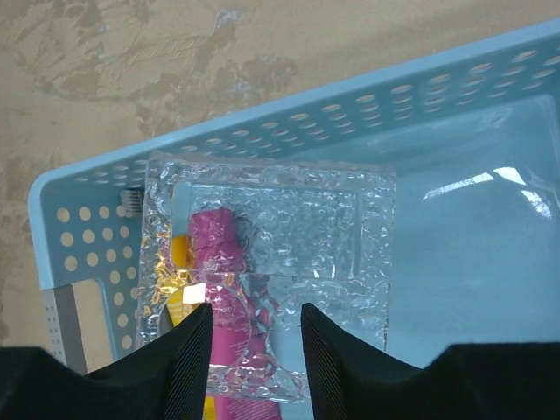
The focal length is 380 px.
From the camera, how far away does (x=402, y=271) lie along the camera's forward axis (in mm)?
226

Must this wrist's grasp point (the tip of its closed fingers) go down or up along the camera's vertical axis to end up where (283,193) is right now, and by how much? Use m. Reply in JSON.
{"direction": "up", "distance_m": 0.043}

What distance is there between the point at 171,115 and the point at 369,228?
200mm

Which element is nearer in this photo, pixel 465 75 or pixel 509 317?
pixel 465 75

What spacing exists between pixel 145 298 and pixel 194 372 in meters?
0.053

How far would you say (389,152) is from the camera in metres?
0.226

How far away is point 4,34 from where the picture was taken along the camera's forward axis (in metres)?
0.328

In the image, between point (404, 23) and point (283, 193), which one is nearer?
point (283, 193)

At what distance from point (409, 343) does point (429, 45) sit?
174mm

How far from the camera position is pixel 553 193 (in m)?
0.202

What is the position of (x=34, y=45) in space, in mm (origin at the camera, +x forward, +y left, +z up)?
(317, 212, 142)

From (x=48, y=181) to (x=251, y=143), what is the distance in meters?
0.116

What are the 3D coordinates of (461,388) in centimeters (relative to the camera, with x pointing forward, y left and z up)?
(3.7, -1.8, -1.7)

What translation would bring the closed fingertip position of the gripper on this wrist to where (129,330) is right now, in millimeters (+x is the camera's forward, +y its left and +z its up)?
(104, 93, -43)

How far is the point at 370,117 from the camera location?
0.644 feet

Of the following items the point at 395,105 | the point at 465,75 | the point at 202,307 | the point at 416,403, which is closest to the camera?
the point at 416,403

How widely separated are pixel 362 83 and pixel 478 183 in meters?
0.104

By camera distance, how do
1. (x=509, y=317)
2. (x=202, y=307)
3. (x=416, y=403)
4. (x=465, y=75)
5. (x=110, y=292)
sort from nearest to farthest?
(x=416, y=403)
(x=202, y=307)
(x=465, y=75)
(x=509, y=317)
(x=110, y=292)

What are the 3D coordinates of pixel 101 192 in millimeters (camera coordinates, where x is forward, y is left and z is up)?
(242, 116, 11)

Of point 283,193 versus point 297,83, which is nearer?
point 283,193

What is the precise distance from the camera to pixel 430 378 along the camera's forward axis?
0.042m

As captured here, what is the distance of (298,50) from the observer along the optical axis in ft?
0.805

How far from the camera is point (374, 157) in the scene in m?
0.229

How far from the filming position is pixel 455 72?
0.151 m

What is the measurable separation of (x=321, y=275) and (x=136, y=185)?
173 mm

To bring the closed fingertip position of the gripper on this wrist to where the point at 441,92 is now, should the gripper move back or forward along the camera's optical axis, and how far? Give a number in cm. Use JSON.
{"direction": "forward", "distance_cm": 2.8}

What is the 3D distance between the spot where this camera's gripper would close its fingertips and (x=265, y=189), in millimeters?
47
